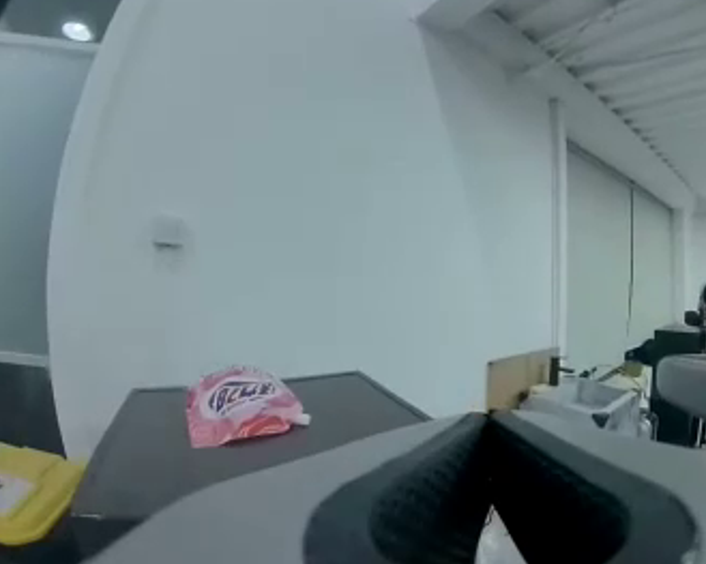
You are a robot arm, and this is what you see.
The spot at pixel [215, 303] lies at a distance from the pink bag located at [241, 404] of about 52 centimeters.
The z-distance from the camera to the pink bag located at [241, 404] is 64 centimeters.
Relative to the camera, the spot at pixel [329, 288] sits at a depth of 121 centimeters.
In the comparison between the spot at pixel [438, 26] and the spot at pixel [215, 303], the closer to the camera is the spot at pixel [215, 303].
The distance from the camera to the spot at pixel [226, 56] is 101 centimeters.
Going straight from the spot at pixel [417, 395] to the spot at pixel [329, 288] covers 60 centimeters.
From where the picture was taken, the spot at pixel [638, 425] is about 125 centimeters away.
